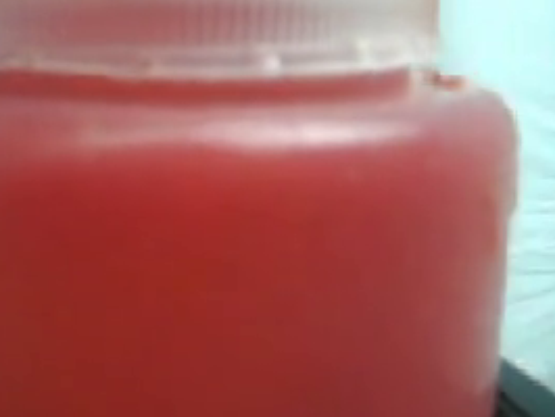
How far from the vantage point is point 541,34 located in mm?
448

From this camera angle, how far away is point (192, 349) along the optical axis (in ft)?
0.260

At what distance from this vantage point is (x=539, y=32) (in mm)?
448

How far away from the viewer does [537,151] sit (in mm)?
457

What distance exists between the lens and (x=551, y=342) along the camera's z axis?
0.468 m

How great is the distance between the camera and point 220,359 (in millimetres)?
80
